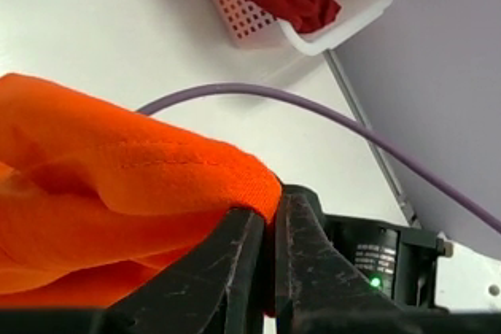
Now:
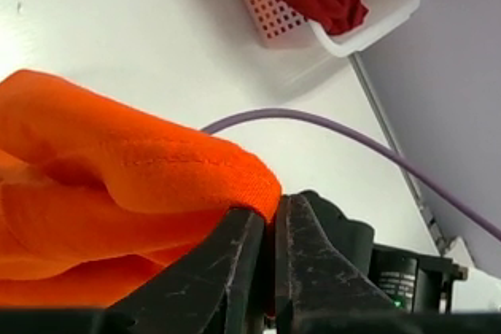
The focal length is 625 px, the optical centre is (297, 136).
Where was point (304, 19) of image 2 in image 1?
[273, 18]
